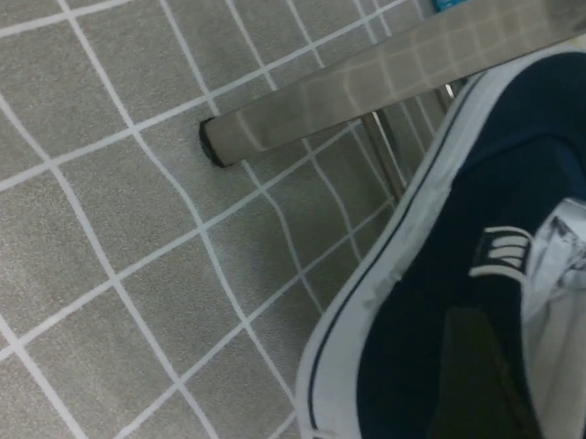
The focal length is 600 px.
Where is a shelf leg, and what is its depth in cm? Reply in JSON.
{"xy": [391, 87], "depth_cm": 18.9}
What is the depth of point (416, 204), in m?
0.23
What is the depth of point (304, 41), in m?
0.32
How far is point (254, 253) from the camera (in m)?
0.27
